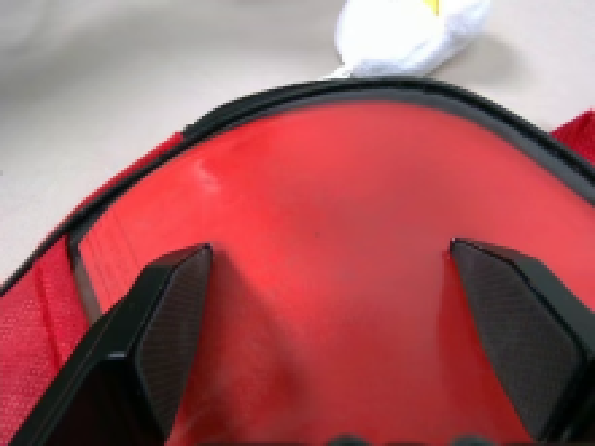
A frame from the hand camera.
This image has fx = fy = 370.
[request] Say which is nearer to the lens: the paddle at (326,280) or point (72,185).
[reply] The nearer one is the paddle at (326,280).
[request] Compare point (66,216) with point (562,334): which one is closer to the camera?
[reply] Point (562,334), by the look of it.
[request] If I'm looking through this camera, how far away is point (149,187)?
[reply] Depth: 118 mm.
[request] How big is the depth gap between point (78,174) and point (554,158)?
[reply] Just about 37 mm.
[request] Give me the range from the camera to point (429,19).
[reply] About 146 mm.
